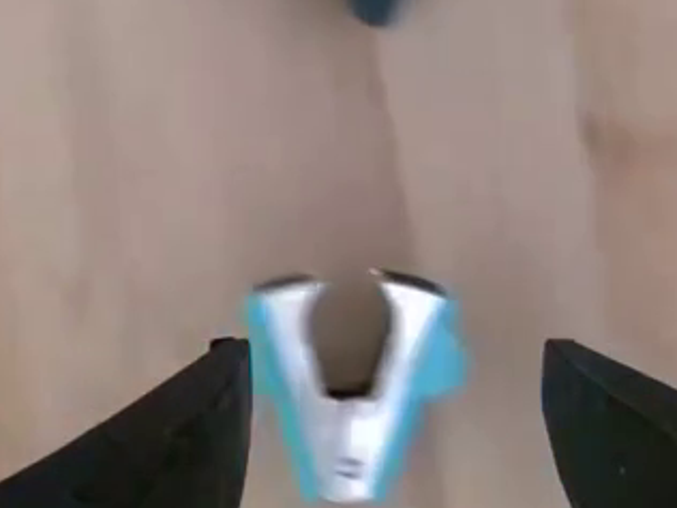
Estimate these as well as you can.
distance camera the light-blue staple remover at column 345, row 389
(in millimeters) 159 mm.
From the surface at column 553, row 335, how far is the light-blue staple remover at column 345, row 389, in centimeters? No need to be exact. 5 cm.
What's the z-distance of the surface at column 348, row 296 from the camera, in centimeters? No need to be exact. 17 cm.
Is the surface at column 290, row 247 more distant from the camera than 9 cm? Yes.
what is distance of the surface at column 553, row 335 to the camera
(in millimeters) 170 mm.
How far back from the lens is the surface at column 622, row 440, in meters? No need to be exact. 0.08 m.
